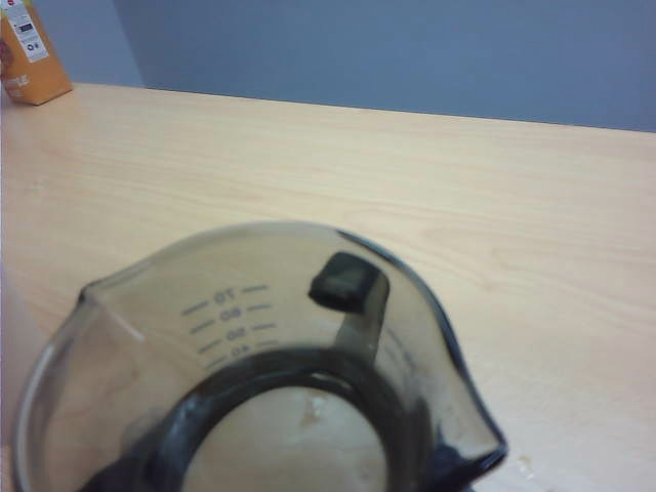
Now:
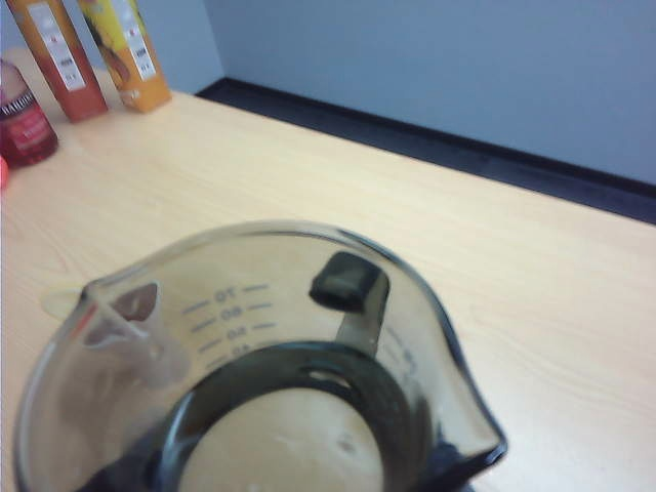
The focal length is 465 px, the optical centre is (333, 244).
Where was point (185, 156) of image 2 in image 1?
[84, 139]
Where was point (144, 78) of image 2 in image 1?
[32, 60]
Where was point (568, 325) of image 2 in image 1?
[633, 254]
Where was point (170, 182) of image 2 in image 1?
[63, 167]
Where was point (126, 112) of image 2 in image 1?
[13, 105]
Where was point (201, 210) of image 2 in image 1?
[103, 191]
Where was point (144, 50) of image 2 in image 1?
[29, 25]
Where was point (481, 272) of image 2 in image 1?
[494, 209]
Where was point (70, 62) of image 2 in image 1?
out of view
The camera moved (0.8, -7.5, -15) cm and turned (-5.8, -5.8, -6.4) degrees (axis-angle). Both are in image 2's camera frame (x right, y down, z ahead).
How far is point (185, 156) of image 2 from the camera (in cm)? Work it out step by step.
Match in image 1: (84, 139)
Lens distortion: small
Corrected for the turn = (84, 139) rotated by (5.8, 5.8, 6.4) degrees = (150, 70)
Shift in y = 70 - 156 = -86 px
Pixels from centre = 70 - 244 = -174 px
Depth = (focal length · move down - pixels from centre · move ahead) / shift = (465 · (-7.5) - (-174) · (-15)) / (-86) = (-3487.5 - 2610) / (-86) = -6097.5 / (-86) = 70.9 cm
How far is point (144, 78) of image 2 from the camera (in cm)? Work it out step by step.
Match in image 1: (32, 60)
Lens distortion: small
Corrected for the turn = (32, 60) rotated by (5.8, 5.8, 6.4) degrees = (106, -15)
Shift in y = -15 - 78 = -93 px
Pixels from centre = -15 - 244 = -259 px
Depth = (focal length · move down - pixels from centre · move ahead) / shift = (465 · (-7.5) - (-259) · (-15)) / (-93) = (-3487.5 - 3885) / (-93) = -7372.5 / (-93) = 79.3 cm
